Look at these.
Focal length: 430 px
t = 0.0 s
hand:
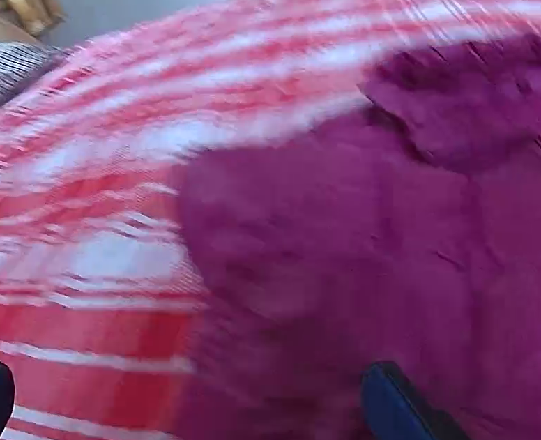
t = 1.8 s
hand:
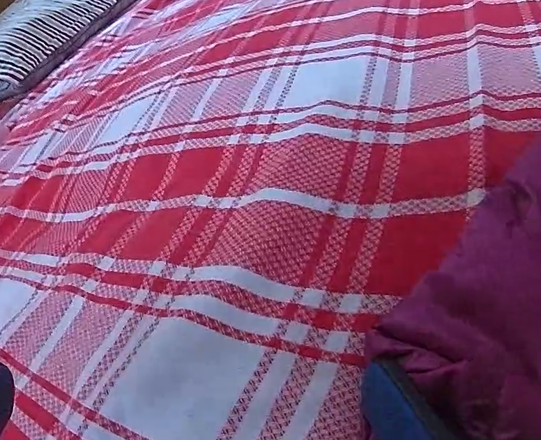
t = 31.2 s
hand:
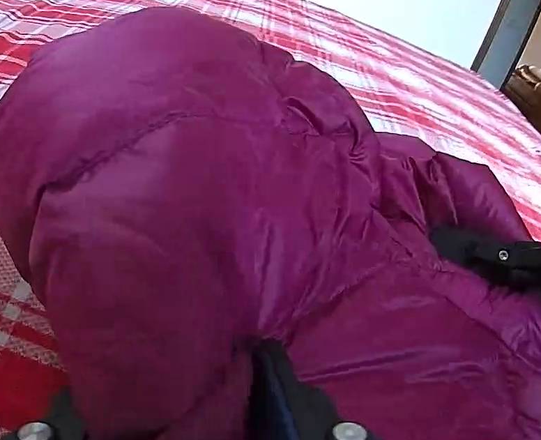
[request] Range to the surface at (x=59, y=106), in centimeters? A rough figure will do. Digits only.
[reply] 10
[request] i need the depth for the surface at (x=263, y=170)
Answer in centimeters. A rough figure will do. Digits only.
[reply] 12
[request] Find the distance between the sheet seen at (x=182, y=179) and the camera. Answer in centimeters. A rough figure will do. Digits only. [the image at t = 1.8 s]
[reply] 20
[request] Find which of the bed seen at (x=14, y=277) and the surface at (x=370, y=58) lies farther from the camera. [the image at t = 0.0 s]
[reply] surface at (x=370, y=58)
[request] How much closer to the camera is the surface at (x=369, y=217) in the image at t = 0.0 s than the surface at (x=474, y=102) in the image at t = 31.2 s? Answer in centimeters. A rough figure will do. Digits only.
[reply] 68
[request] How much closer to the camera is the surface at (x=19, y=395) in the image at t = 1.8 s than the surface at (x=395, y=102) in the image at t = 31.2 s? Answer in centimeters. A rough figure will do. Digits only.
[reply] 43
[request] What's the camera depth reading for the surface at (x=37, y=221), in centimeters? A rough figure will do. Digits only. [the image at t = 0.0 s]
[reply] 33
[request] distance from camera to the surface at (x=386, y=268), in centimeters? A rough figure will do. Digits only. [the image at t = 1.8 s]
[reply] 13
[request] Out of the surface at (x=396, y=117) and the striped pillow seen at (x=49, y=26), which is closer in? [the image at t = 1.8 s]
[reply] surface at (x=396, y=117)
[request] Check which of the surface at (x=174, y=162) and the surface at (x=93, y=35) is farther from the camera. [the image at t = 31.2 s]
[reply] surface at (x=93, y=35)
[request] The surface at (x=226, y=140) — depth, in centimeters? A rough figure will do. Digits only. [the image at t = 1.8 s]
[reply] 21
